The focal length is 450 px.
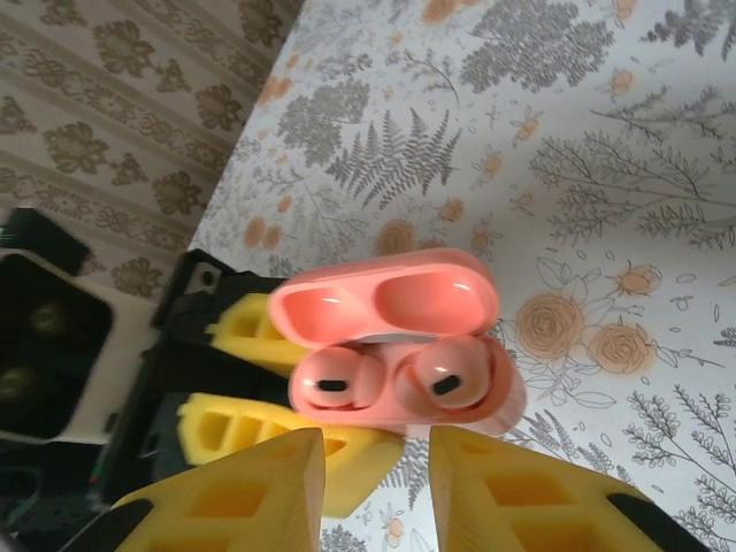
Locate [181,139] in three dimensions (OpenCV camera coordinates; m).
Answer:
(-0.276, -0.197, 0.647)

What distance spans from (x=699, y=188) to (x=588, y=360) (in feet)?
0.36

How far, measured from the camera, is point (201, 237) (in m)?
0.61

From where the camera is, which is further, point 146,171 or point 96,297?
point 146,171

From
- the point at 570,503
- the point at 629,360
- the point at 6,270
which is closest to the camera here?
the point at 570,503

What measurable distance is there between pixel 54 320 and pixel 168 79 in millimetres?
575

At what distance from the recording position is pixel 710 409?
0.686 ft

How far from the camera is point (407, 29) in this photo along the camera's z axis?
44.7cm

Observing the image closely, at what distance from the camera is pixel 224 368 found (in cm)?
16.1

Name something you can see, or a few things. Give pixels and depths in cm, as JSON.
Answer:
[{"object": "open charging case", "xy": [391, 293], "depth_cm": 10.7}]

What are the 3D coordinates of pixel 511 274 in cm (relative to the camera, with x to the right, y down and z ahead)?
(9.2, -0.1, 29.6)

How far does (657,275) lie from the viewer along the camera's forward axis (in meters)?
0.24

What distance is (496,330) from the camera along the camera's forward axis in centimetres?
29.1

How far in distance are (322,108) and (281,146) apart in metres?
0.07

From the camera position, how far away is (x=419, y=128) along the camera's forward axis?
1.294ft

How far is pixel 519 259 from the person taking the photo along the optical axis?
29.5 cm

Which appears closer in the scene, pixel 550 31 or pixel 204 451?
pixel 204 451

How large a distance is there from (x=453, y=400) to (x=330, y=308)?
1.47 inches
